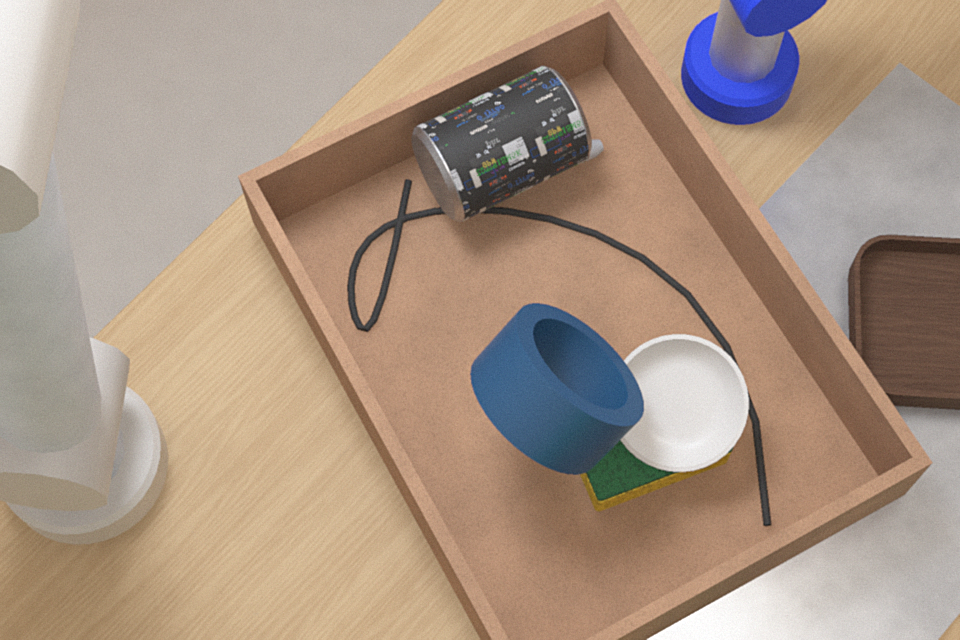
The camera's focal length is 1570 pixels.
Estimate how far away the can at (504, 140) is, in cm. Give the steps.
Actual span: about 12.2 cm
Edges: (425, 180), (579, 104)
Span in pixels = sqrt((579 - 425)^2 + (180 - 104)^2) = 172 px
Depth = focal length * actual span / span in pixels = 1570 * 12.2 / 172 = 111.4 cm
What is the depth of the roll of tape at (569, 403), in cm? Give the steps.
Actual span: about 9.9 cm
Edges: (499, 333), (612, 446)
Span in pixels = sqrt((612 - 499)^2 + (446 - 333)^2) = 160 px
Depth = focal length * actual span / span in pixels = 1570 * 9.9 / 160 = 97.1 cm
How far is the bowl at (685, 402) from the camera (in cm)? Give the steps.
Actual span: about 9.0 cm
Edges: (683, 471), (688, 335)
Span in pixels = sqrt((688 - 683)^2 + (471 - 335)^2) = 136 px
Depth = focal length * actual span / span in pixels = 1570 * 9.0 / 136 = 103.9 cm
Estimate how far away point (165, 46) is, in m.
2.015
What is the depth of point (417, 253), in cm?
114.0
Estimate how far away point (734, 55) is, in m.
1.127
